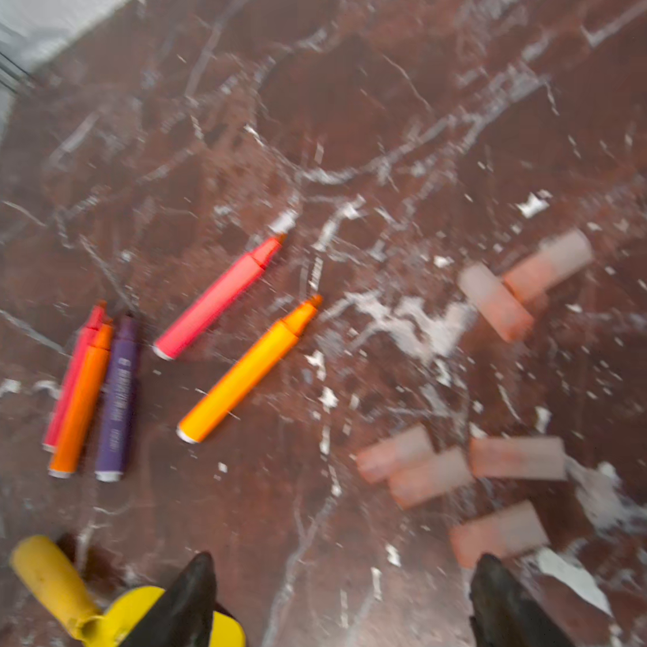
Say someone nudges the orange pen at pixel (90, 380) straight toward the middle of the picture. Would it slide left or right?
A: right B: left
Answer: A
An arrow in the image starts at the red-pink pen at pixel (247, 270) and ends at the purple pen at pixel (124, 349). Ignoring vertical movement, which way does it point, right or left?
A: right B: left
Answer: B
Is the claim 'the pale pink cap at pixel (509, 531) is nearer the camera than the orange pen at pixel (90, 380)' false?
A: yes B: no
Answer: B
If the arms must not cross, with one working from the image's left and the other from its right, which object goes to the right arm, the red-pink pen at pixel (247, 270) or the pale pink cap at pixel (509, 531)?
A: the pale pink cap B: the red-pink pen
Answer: A
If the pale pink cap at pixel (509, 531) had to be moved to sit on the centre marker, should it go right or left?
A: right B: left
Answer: B
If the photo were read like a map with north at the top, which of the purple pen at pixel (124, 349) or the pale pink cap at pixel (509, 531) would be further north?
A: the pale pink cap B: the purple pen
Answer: B
